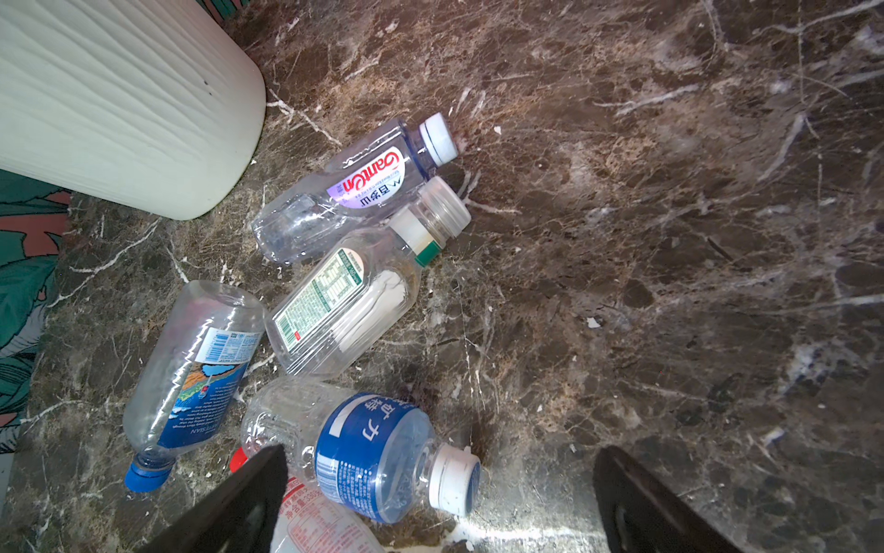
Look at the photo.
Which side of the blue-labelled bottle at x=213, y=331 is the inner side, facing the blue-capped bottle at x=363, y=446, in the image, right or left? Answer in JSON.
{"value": "right"}
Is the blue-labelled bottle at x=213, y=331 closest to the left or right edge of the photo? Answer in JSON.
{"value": "left"}
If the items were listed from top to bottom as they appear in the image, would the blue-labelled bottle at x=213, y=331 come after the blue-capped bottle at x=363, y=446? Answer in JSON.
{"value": "no"}
